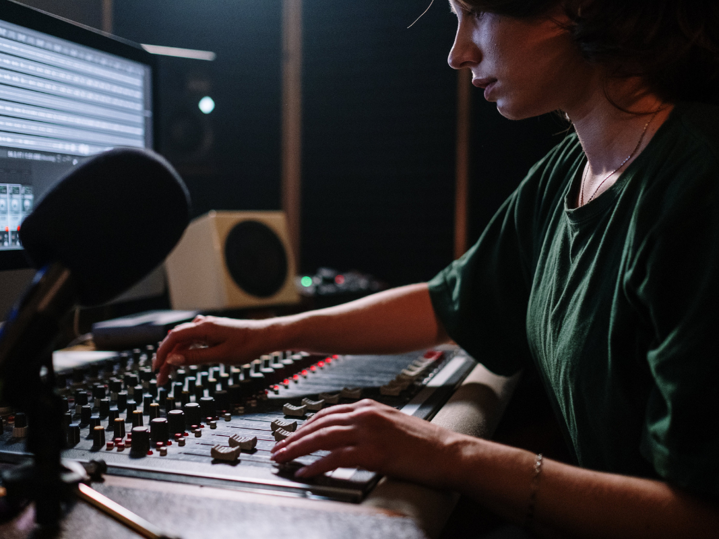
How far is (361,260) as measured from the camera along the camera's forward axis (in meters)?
2.51

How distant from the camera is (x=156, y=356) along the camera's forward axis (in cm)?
89

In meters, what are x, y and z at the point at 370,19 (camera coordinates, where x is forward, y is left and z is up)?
(2.41, -0.05, 0.99)

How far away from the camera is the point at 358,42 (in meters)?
2.44

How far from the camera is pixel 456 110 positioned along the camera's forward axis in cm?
234

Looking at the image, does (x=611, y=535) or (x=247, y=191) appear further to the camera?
(x=247, y=191)

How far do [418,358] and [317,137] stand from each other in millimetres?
1602

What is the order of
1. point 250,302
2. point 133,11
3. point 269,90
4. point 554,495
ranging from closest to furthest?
1. point 554,495
2. point 250,302
3. point 133,11
4. point 269,90

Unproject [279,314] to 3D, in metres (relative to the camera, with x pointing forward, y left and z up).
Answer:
(1.58, 0.21, -0.12)

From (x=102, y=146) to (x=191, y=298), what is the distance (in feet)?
1.69

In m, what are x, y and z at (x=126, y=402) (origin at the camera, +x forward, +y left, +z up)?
(0.76, 0.29, -0.17)

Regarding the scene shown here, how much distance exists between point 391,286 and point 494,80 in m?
1.55

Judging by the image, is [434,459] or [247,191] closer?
[434,459]

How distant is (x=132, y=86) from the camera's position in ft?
4.02

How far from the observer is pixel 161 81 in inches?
71.3

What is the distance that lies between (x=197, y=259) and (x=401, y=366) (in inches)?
29.0

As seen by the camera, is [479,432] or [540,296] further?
[540,296]

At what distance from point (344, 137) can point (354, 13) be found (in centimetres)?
49

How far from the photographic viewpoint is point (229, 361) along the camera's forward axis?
0.95 m

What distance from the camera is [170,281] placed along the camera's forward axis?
1.56 meters

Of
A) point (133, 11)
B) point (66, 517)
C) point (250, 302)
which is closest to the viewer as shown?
point (66, 517)

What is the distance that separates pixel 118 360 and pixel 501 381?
64 cm

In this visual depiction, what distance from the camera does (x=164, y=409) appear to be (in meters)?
0.75
